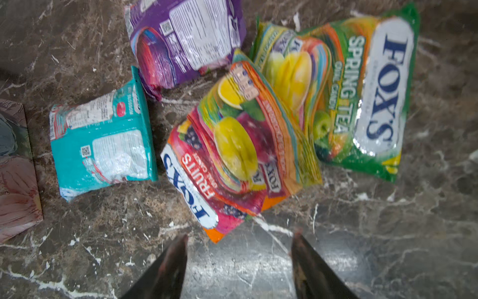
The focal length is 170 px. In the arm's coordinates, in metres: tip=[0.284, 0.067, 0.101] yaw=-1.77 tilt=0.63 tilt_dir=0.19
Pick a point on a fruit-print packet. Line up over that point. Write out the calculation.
Fruit-print packet: pixel (238, 156)
Spot straight below the gripper: (257, 214)
Offset right in the image ≈ -0.013 m
Offset up in the image ≈ 0.049 m
Image right, in the arm's axes = (cos(yaw), sin(yaw)) = (cos(-1.77), sin(-1.77)) = (-0.198, -0.980)
Image up, in the arm's axes = (-sin(yaw), cos(yaw)) = (0.980, -0.198)
Move = offset right × image right + offset up × image up = -0.013 × (-0.198, -0.980) + 0.049 × (0.980, -0.198) = (0.051, 0.003) m
New position = tip + move = (0.284, 0.067) + (0.051, 0.003) = (0.335, 0.070) m
Distance to move = √(0.051² + 0.003²) = 0.051 m
Already lined up (within 0.02 m)? 0.051 ≥ 0.02, so no
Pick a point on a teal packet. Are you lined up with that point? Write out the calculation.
Teal packet: pixel (100, 132)
Spot straight below the gripper: (257, 214)
Offset right in the image ≈ -0.191 m
Offset up in the image ≈ 0.080 m
Image right, in the arm's axes = (cos(yaw), sin(yaw)) = (cos(-1.77), sin(-1.77)) = (-0.198, -0.980)
Image up, in the arm's axes = (-sin(yaw), cos(yaw)) = (0.980, -0.198)
Move = offset right × image right + offset up × image up = -0.191 × (-0.198, -0.980) + 0.080 × (0.980, -0.198) = (0.116, 0.171) m
New position = tip + move = (0.284, 0.067) + (0.116, 0.171) = (0.400, 0.238) m
Distance to move = √(0.116² + 0.171²) = 0.207 m
Lined up (within 0.02 m)? 0.207 ≥ 0.02, so no
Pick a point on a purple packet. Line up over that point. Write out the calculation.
Purple packet: pixel (185, 35)
Spot straight below the gripper: (257, 214)
Offset right in the image ≈ -0.073 m
Offset up in the image ≈ 0.170 m
Image right, in the arm's axes = (cos(yaw), sin(yaw)) = (cos(-1.77), sin(-1.77)) = (-0.198, -0.980)
Image up, in the arm's axes = (-sin(yaw), cos(yaw)) = (0.980, -0.198)
Move = offset right × image right + offset up × image up = -0.073 × (-0.198, -0.980) + 0.170 × (0.980, -0.198) = (0.181, 0.038) m
New position = tip + move = (0.284, 0.067) + (0.181, 0.038) = (0.465, 0.105) m
Distance to move = √(0.181² + 0.038²) = 0.185 m
Already lined up (within 0.02 m)? 0.185 ≥ 0.02, so no
